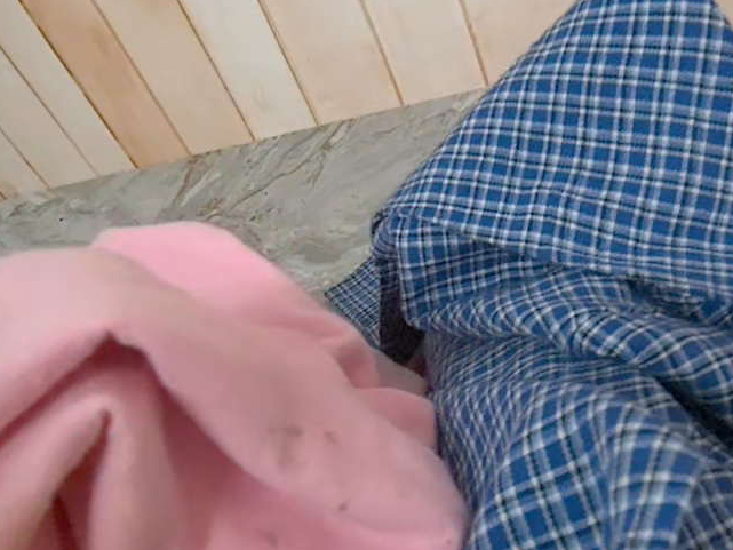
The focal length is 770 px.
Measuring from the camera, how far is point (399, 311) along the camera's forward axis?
23.0cm

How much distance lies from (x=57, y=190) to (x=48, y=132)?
0.050 m

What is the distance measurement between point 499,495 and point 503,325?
64 mm

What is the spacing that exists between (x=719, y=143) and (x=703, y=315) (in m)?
0.039

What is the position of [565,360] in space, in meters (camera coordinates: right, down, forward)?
(0.044, 0.018, 0.165)

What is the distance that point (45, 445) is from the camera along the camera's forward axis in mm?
108

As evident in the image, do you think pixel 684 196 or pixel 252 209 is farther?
pixel 252 209

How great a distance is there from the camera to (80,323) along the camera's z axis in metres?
0.114

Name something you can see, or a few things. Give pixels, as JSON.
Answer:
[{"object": "blue checked shirt", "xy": [693, 445]}]

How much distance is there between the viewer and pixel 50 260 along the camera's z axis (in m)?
0.126

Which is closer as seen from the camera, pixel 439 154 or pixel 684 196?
pixel 684 196

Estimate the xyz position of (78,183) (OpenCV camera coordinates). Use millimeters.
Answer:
(-250, -68, 739)

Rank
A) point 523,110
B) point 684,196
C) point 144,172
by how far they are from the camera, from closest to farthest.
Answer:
1. point 684,196
2. point 523,110
3. point 144,172

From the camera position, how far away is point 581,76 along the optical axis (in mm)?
195

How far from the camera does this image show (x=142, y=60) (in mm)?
663

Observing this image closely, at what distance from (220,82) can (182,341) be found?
0.556 m

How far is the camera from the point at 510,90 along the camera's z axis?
206 mm

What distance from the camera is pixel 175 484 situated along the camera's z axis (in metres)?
0.118
